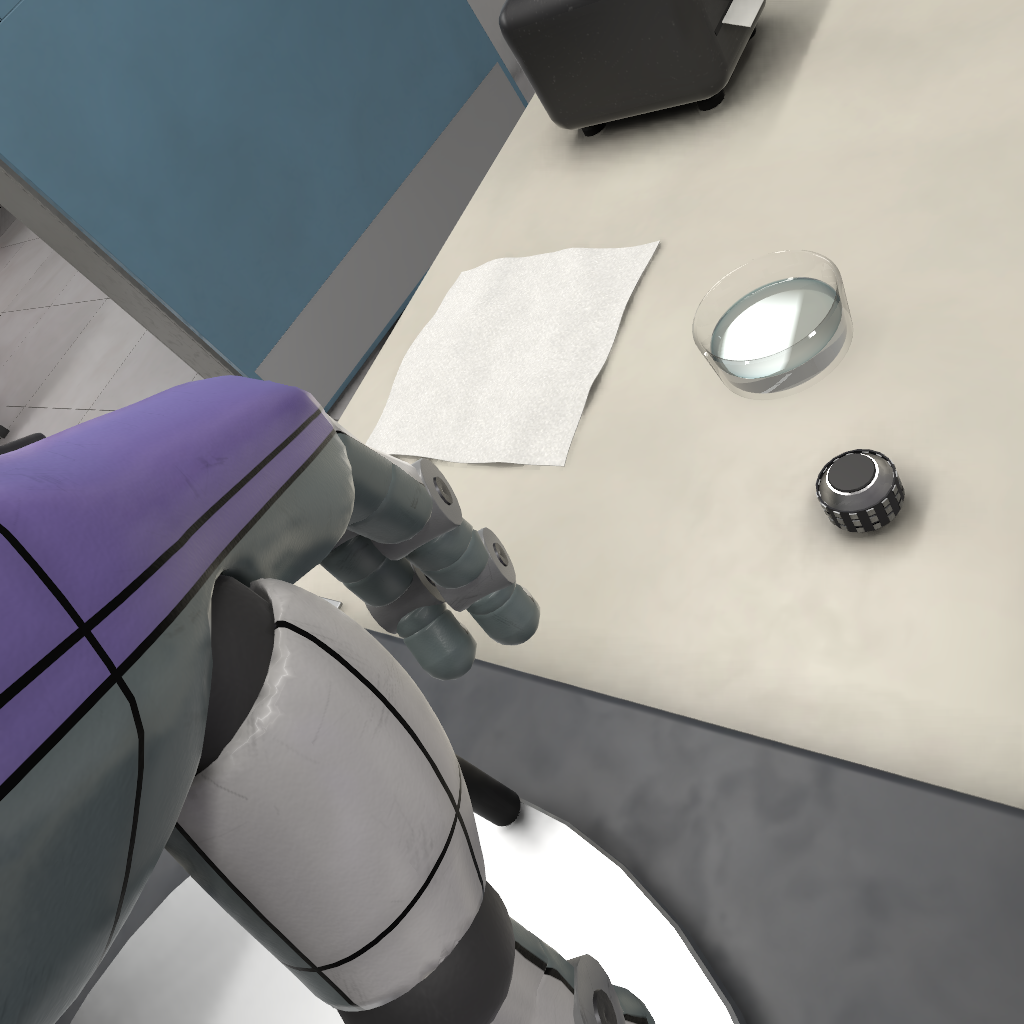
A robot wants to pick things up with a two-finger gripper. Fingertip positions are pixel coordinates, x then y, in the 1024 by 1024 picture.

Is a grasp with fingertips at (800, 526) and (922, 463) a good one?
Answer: Yes

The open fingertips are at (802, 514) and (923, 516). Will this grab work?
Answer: Yes

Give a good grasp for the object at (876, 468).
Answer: [[804, 522], [923, 474]]

